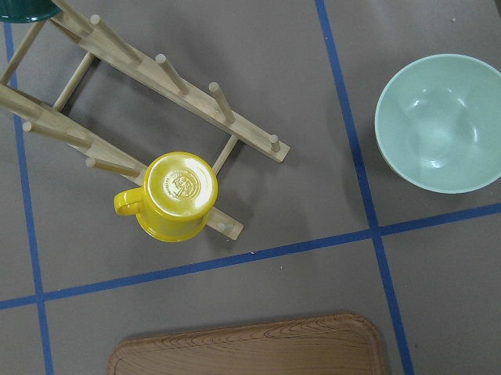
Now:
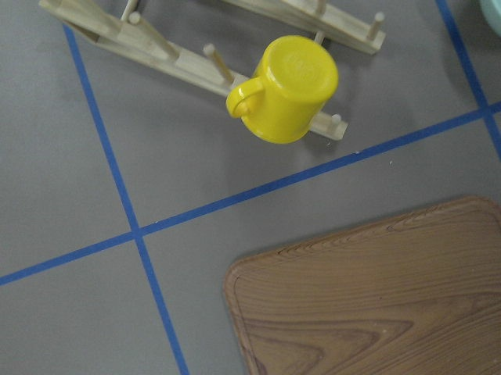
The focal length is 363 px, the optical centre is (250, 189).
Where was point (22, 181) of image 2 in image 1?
out of view
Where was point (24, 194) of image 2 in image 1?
out of view
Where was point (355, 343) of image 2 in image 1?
out of view
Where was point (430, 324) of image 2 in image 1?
out of view
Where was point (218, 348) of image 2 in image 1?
out of view
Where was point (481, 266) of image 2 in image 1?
out of view
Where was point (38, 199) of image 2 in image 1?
out of view
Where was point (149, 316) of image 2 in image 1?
out of view
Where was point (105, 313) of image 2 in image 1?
out of view
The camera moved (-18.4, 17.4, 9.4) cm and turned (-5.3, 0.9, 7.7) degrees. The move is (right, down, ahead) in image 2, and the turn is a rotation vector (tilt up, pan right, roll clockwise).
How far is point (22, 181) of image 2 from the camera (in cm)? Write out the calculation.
In image 1: out of view, so can't triangulate
Estimated depth ≈ 38.2 cm
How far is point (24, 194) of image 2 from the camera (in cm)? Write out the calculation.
In image 1: out of view, so can't triangulate
Estimated depth ≈ 38.2 cm
